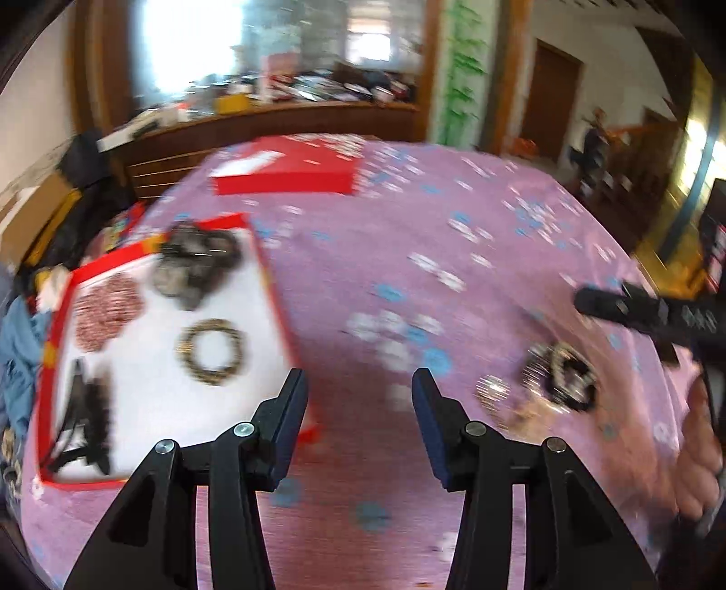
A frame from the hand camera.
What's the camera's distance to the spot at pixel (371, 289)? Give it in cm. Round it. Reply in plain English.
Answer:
The estimated depth of the spot at pixel (371, 289) from the camera is 26 centimetres.
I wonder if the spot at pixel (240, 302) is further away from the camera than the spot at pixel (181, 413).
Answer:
yes
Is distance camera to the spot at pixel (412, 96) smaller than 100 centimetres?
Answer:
yes
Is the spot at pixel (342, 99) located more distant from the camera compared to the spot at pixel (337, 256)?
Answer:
yes
